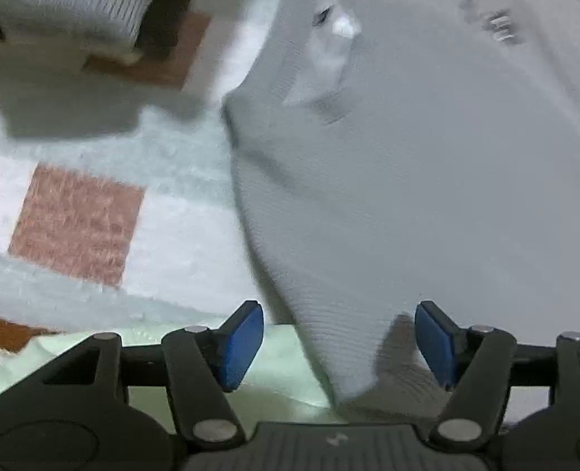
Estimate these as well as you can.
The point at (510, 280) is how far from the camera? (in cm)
~23.8 cm
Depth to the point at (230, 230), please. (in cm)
~21.9 cm
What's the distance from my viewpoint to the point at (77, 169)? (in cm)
~20.7 cm
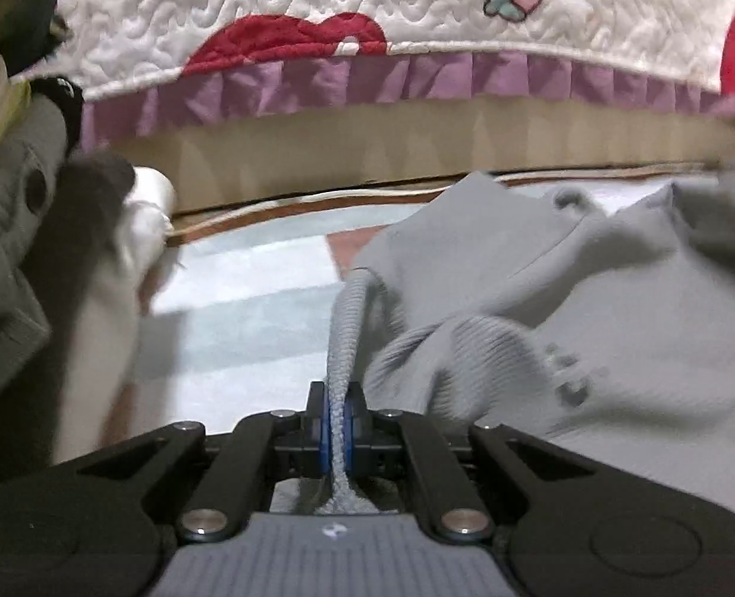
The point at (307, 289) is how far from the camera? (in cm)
~30.6 cm
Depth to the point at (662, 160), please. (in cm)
~48.0 cm
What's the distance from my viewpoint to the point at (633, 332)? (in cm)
~19.7 cm
